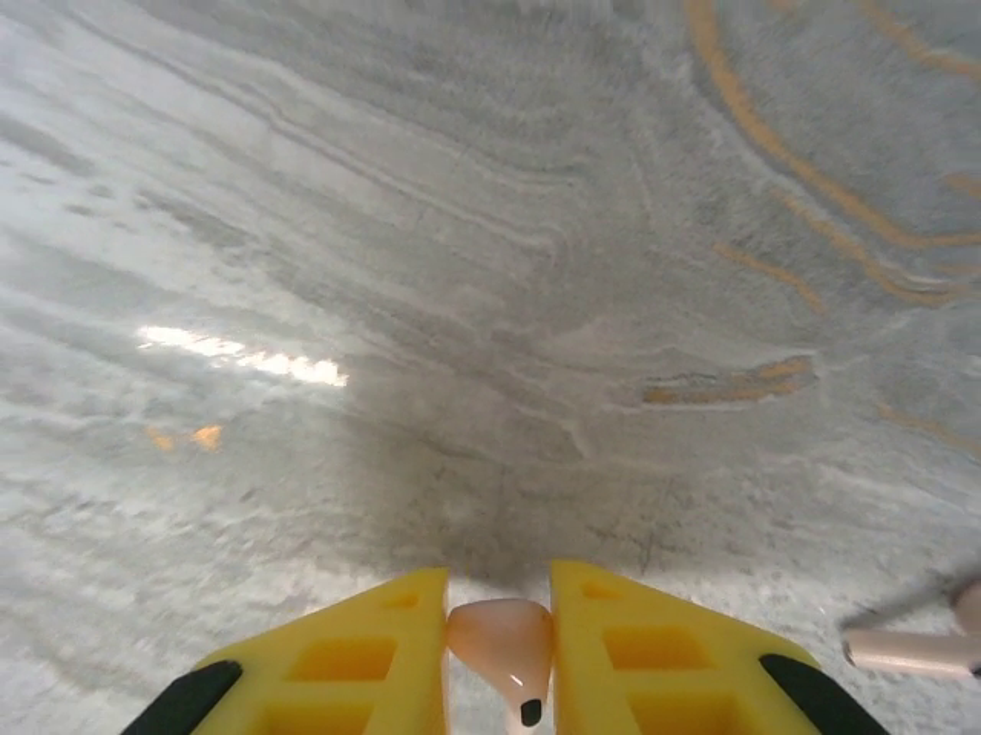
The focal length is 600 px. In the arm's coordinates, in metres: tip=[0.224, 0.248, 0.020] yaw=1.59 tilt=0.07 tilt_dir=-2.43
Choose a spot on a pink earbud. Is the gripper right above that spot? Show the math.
Pink earbud: pixel (501, 636)
Spot straight below the gripper: (499, 594)
Error right in the picture: about 0.001 m
Error up in the picture: about -0.002 m
Picture right, in the arm's axes = (cos(yaw), sin(yaw)) = (cos(1.59), sin(1.59)) = (-0.019, 1.000)
Picture up, in the arm's axes = (-sin(yaw), cos(yaw)) = (-1.000, -0.019)
Move = error right * picture right + error up * picture up = 0.001 * (-0.019, 1.000) + (-0.002) * (-1.000, -0.019) = (0.002, 0.001) m
Target = tip + move = (0.224, 0.248) + (0.002, 0.001) = (0.226, 0.249) m
Length of the move = sqrt(0.002^2 + 0.001^2) = 0.002 m
Lined up (within 0.02 m)? 0.002 < 0.02, so yes
